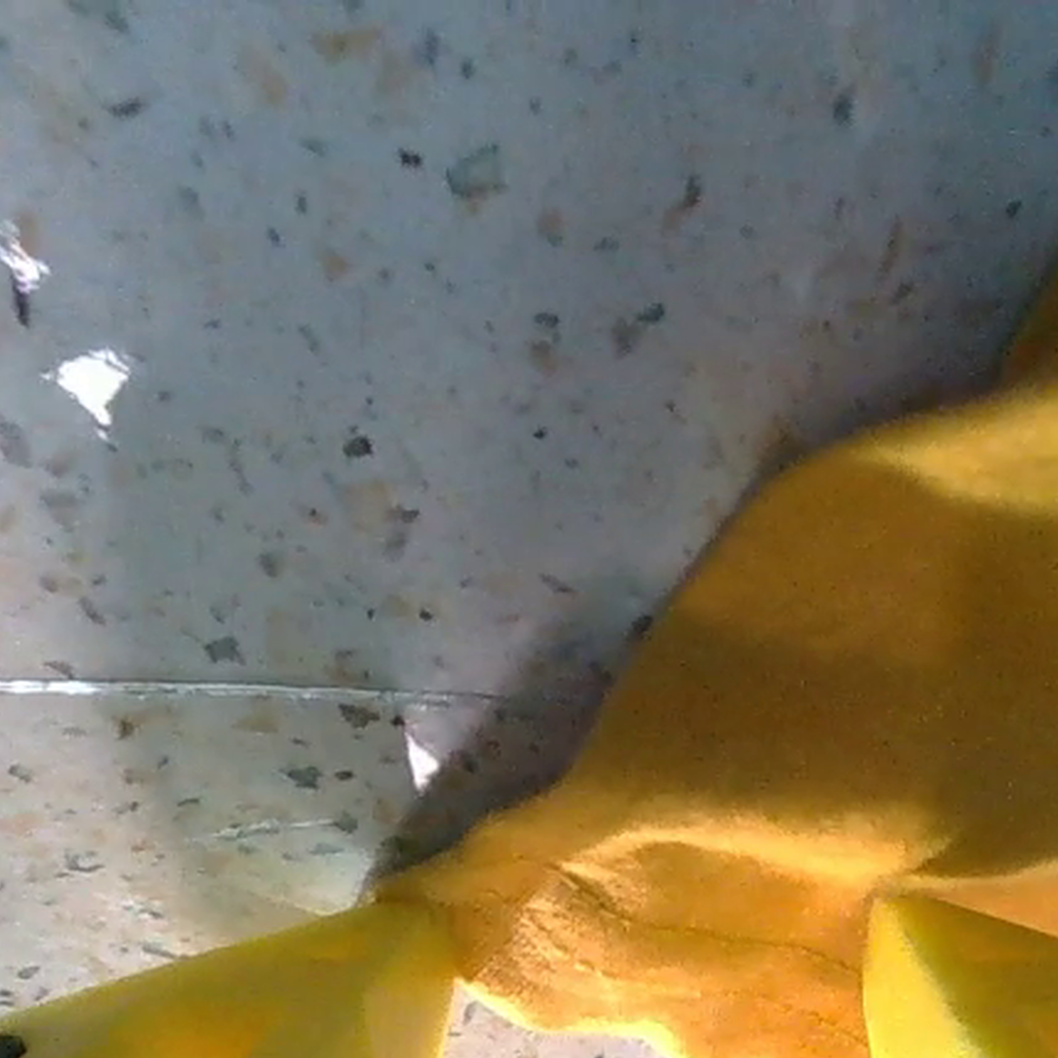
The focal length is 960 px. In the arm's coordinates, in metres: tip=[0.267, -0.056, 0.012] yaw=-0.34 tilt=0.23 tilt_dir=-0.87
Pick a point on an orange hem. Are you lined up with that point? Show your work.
Orange hem: at (691, 926)
Spot straight below the gripper: (654, 943)
Gap right in the picture ~ 0.004 m
Gap up in the picture ~ 0.000 m
Picture right, in the arm's axes = (cos(yaw), sin(yaw)) = (cos(-0.34), sin(-0.34)) = (0.943, -0.333)
Picture up, in the arm's axes = (-sin(yaw), cos(yaw)) = (0.333, 0.943)
Move = gap right * picture right + gap up * picture up = 0.004 * (0.943, -0.333) + 0.000 * (0.333, 0.943) = (0.004, -0.001) m
Target = tip + move = (0.267, -0.056) + (0.004, -0.001) = (0.271, -0.057) m
Distance to move = sqrt(0.004**2 + (-0.001)**2) = 0.004 m
Lined up (within 0.02 m)? 0.004 < 0.02, so yes
